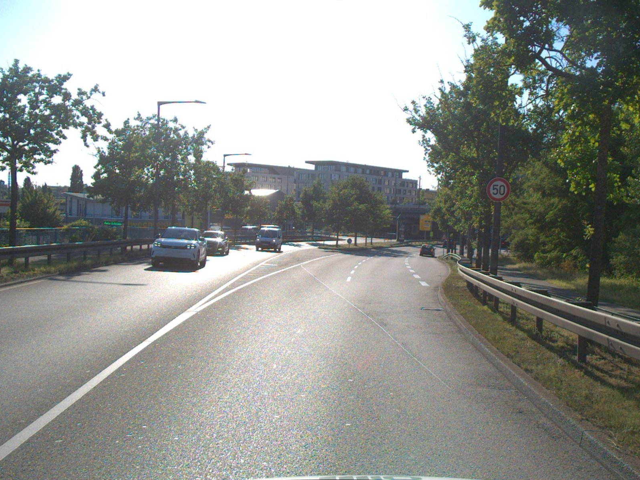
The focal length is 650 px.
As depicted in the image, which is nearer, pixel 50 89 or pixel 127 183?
pixel 50 89

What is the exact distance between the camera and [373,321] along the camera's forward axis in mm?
12454

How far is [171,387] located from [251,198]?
6470 cm

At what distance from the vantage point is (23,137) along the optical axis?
62.4ft

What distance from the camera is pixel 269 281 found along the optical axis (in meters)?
21.7

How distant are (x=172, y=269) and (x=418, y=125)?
36.4 ft

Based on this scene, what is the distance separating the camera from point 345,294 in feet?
60.3

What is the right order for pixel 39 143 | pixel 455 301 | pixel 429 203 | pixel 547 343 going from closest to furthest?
pixel 547 343
pixel 455 301
pixel 39 143
pixel 429 203

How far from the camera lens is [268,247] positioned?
185ft

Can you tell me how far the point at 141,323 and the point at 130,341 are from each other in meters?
1.69

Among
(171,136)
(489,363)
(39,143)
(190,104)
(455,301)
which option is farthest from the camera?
(171,136)

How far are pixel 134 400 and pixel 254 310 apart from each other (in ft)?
23.9

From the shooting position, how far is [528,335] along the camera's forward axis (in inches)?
389

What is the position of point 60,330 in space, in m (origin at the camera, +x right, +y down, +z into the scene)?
(-3.87, 1.28, 9.73)

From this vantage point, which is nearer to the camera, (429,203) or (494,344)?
(494,344)

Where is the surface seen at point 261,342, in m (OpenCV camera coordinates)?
(-0.85, 1.41, 9.38)

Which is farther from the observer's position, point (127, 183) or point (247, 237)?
point (247, 237)

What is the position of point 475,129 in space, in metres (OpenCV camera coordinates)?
(4.88, -3.32, 20.14)

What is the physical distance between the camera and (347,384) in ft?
23.1

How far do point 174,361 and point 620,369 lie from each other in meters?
5.24

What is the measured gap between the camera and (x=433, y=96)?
2026cm

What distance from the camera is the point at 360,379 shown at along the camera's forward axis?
7.17 m

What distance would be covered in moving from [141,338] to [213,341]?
103 centimetres
